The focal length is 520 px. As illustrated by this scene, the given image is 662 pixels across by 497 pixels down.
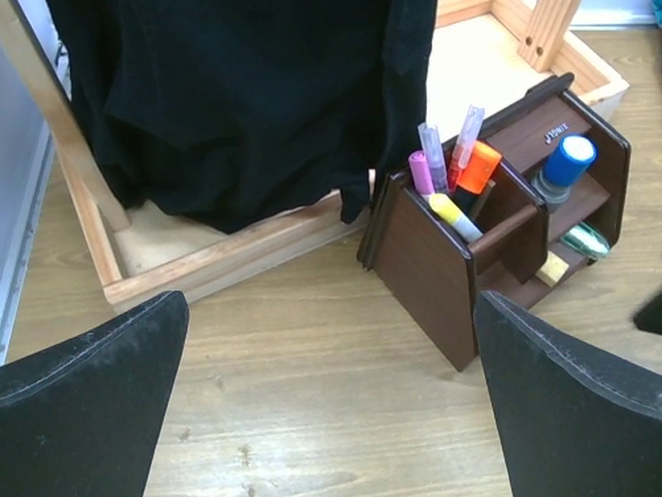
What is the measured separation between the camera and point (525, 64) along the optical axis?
630 mm

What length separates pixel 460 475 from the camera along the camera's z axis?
395mm

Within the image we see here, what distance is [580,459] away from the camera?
0.271 feet

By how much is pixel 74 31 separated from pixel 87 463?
309 mm

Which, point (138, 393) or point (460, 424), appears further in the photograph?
point (460, 424)

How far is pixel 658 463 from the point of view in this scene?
6.1 centimetres

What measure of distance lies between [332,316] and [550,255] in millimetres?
194

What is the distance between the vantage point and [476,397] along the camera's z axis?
426mm

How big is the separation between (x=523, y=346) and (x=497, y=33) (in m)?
0.649

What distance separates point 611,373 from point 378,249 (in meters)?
0.360

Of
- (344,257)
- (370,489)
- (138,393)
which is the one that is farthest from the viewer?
(344,257)

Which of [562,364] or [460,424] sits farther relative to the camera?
[460,424]

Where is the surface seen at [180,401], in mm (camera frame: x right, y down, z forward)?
(-119, 121, 417)

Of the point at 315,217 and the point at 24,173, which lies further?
the point at 24,173

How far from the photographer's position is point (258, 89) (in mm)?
291

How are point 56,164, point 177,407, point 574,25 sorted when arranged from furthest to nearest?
point 574,25, point 56,164, point 177,407

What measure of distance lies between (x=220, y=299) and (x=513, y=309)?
36.6cm

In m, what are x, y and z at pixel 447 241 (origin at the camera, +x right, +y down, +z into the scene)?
(0.079, -0.005, 0.350)

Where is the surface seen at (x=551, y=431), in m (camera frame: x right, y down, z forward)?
(0.041, 0.034, 0.095)

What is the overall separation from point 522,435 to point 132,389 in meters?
0.087

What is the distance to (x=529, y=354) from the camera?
0.106 metres

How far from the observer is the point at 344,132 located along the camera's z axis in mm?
338

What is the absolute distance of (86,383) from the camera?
98 mm
